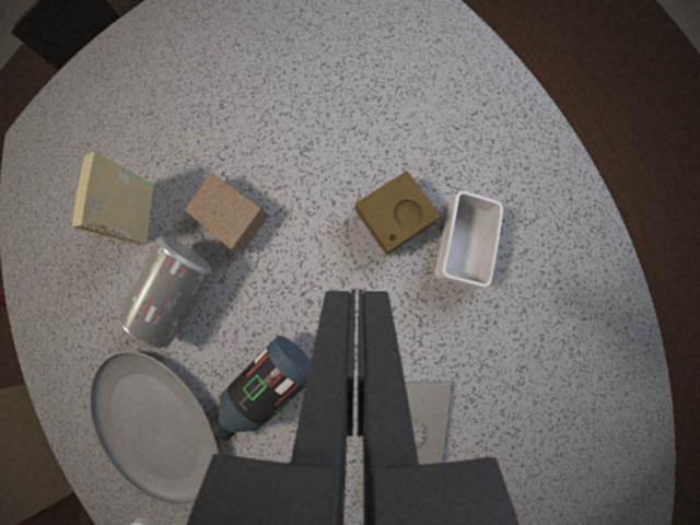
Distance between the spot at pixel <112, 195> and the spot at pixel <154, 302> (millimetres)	141
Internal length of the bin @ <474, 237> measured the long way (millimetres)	87
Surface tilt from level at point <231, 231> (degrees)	0
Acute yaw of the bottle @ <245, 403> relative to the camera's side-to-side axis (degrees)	46
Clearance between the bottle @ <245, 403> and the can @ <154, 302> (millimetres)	84
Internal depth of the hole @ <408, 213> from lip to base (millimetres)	5
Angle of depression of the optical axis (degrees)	83
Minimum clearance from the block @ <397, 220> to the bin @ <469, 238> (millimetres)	12
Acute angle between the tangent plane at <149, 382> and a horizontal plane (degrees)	1
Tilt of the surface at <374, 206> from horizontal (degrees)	0
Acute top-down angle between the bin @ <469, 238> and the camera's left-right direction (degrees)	76
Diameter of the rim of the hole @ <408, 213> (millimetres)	30
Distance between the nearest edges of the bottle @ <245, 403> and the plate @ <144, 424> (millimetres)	13
